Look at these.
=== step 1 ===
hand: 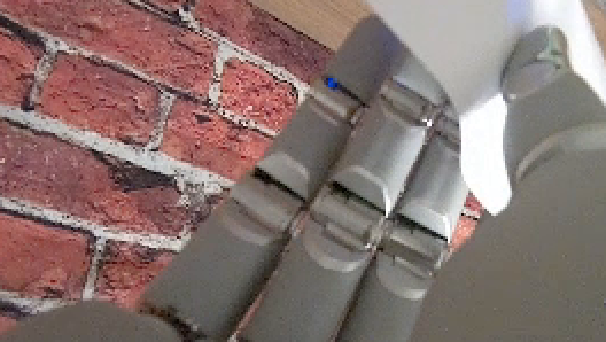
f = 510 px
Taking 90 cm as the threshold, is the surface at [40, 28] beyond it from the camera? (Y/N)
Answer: N
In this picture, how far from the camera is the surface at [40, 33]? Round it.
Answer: Looks like 52 cm.
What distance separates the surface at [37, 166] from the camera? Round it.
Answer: Roughly 50 cm.
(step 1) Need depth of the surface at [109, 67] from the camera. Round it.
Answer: Close to 54 cm.
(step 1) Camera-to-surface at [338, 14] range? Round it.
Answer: It's about 59 cm away.
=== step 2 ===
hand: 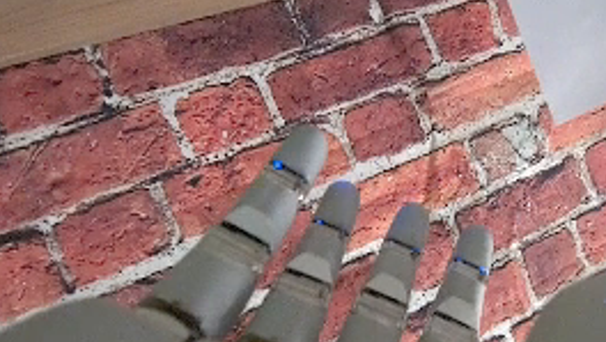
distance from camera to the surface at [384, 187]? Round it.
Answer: I'd say 56 cm.
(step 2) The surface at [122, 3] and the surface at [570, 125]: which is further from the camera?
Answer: It's the surface at [570, 125].
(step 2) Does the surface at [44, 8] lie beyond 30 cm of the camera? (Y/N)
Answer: Y
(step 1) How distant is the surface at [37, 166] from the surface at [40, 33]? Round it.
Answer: Looks like 11 cm.
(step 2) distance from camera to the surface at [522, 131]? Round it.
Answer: Estimated at 58 cm.
